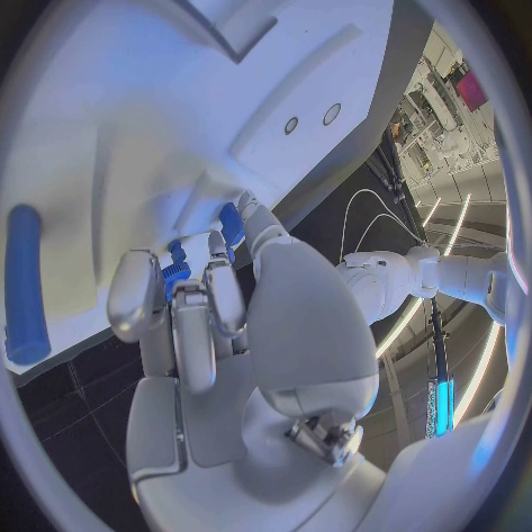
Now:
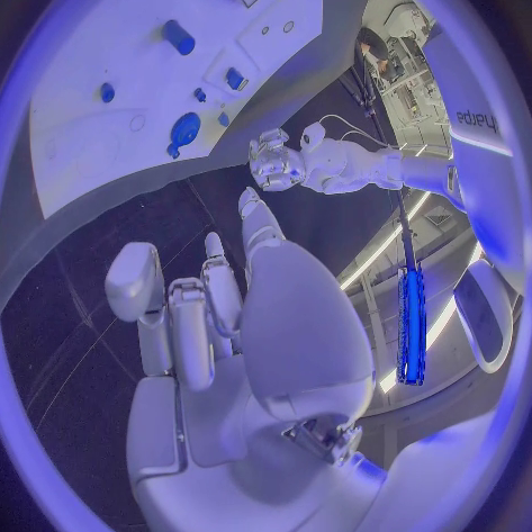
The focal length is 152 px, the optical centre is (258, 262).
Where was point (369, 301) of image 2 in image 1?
[391, 380]
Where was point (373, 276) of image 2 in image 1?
[395, 349]
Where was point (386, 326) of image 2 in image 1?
[408, 405]
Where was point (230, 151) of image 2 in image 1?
[242, 259]
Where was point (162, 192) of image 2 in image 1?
hidden
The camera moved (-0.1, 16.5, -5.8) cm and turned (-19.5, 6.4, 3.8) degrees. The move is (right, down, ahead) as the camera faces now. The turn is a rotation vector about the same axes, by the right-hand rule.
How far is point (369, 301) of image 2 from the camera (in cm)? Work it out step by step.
Match in image 1: (391, 380)
Lens distortion: too large to triangulate
Depth by eye ≈ 221.3 cm
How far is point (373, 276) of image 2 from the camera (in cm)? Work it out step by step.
Match in image 1: (395, 349)
Lens distortion: too large to triangulate
Depth by eye ≈ 253.8 cm
